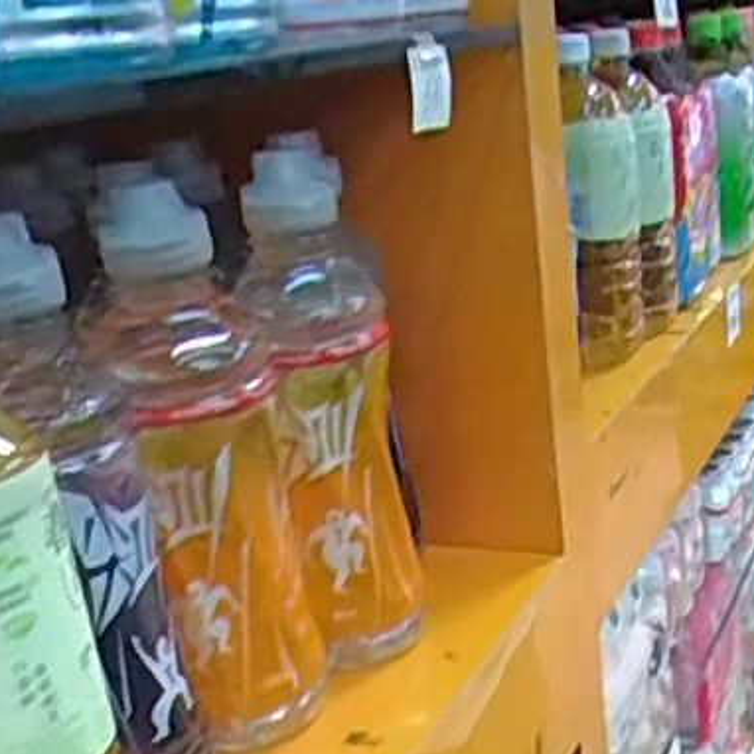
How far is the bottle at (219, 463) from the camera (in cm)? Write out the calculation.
Endpoints: (124, 173), (297, 732)
Real span ≈ 23.0 cm
Span in the image = √((297 - 124)² + (732 - 173)²) = 585 px
Focal length ≈ 1230 px
Depth = focal length × real span / span in the image = 1230 × 23.0 / 585 = 48.4 cm
